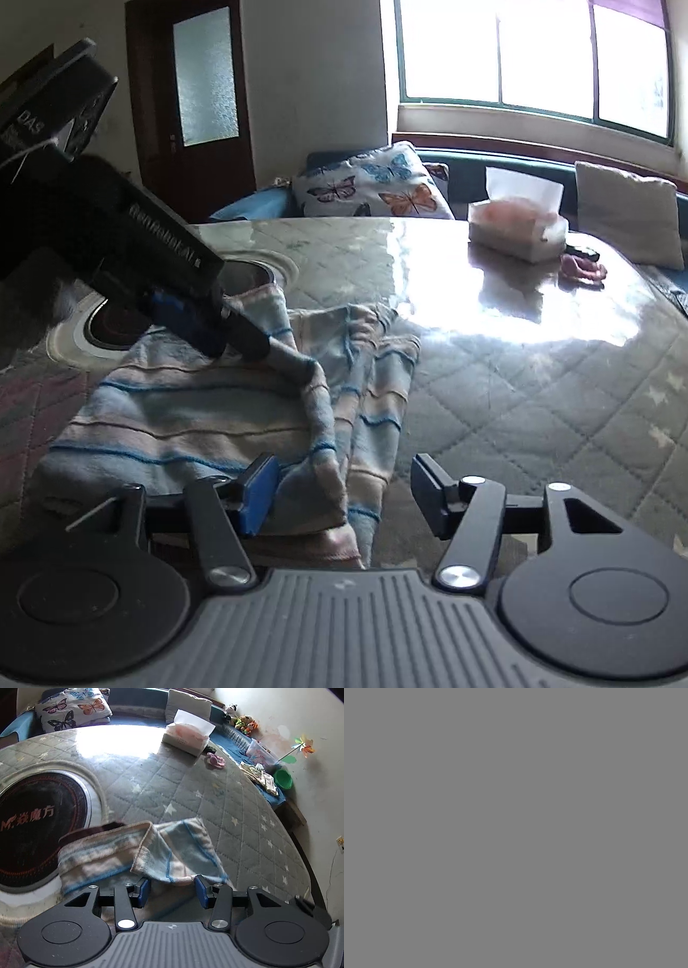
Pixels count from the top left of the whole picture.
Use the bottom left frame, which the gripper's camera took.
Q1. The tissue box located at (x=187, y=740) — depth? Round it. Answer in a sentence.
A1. Relative to the camera, the tissue box located at (x=187, y=740) sits at a depth of 0.39 metres.

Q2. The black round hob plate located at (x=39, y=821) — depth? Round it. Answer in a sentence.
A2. Relative to the camera, the black round hob plate located at (x=39, y=821) sits at a depth of 0.18 metres.

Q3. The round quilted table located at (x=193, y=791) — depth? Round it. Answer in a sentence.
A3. Relative to the camera, the round quilted table located at (x=193, y=791) sits at a depth of 0.33 metres.

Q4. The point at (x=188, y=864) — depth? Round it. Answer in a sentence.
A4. Relative to the camera, the point at (x=188, y=864) sits at a depth of 0.20 metres.

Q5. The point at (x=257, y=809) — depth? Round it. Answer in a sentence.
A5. Relative to the camera, the point at (x=257, y=809) sits at a depth of 0.39 metres.

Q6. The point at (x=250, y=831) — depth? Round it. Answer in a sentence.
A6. Relative to the camera, the point at (x=250, y=831) sits at a depth of 0.33 metres.

